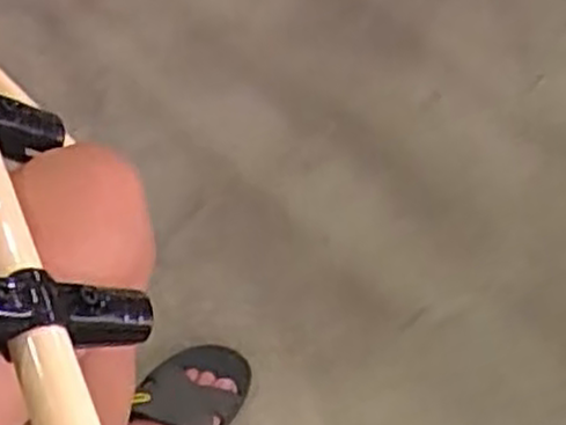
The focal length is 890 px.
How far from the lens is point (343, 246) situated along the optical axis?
1.11 meters

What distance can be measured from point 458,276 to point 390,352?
0.14 m

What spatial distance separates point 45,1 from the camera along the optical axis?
120.0 cm

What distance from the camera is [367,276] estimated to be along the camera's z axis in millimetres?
1085

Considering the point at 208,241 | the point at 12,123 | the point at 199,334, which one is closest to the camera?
the point at 12,123

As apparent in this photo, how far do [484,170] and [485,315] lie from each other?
225 millimetres

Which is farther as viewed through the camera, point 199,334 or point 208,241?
point 208,241

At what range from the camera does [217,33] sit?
129.3 cm

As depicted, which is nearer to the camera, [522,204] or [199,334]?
[199,334]

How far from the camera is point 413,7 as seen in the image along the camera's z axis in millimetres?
1382

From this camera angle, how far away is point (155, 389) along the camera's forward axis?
905 millimetres

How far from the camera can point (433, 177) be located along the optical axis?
3.894 ft

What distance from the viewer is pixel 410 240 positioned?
1.12 meters

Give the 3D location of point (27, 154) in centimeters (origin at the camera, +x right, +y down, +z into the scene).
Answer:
(-14.8, -3.4, 50.9)

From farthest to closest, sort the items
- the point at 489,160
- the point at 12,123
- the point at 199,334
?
1. the point at 489,160
2. the point at 199,334
3. the point at 12,123

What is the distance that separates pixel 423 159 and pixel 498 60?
0.23 meters

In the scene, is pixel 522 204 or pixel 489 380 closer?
pixel 489 380

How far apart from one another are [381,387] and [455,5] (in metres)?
0.67

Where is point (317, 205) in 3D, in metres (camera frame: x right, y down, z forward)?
(0.044, -0.009, 1.146)

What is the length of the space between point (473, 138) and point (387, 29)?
0.777ft

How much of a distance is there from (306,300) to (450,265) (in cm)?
18.8

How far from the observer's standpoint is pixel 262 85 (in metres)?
1.28

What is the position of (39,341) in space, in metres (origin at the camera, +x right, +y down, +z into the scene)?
(-0.110, 0.058, 0.398)
